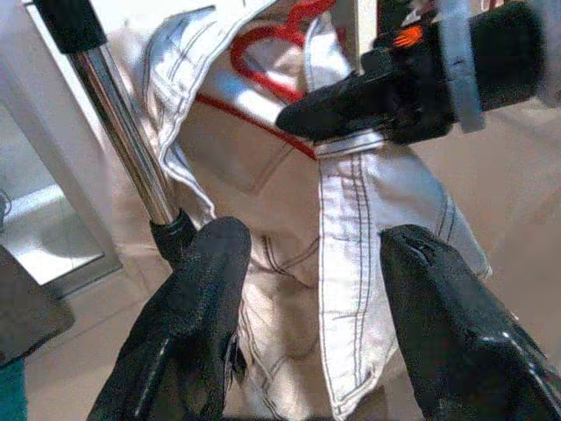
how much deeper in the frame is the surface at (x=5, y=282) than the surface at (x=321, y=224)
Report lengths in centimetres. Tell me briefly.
Estimated 64.3 cm.
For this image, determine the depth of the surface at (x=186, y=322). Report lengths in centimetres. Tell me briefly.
Approximately 6.0 cm.
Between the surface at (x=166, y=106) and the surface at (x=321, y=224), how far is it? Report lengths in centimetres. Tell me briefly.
Close to 12.4 cm.
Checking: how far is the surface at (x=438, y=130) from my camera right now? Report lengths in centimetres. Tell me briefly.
Depth: 18.5 cm.
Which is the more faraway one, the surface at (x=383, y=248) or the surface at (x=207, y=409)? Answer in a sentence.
The surface at (x=383, y=248) lies farther out.
